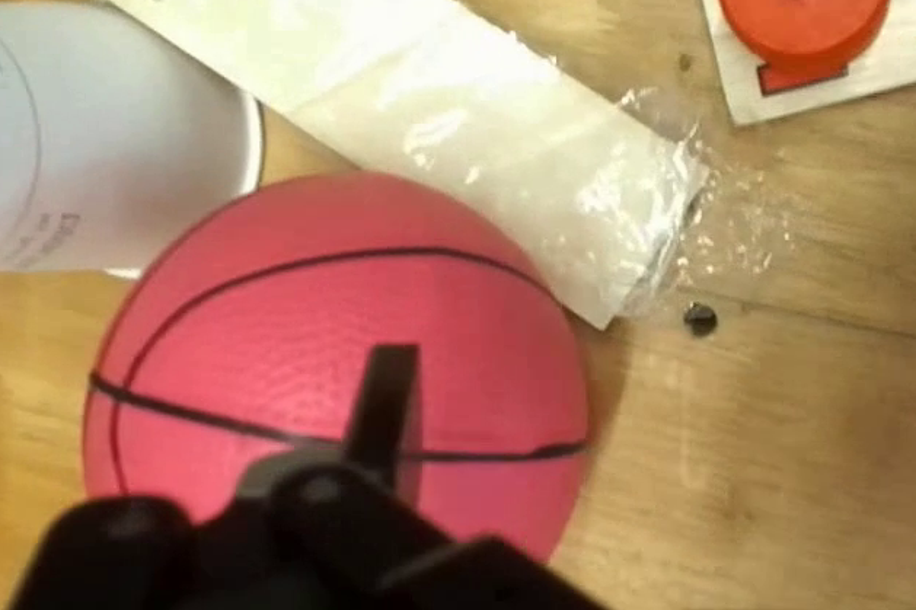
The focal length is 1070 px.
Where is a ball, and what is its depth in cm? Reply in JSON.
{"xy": [255, 323], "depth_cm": 21.9}
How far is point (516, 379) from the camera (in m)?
0.23
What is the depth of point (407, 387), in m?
0.14
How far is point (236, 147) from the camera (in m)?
0.32
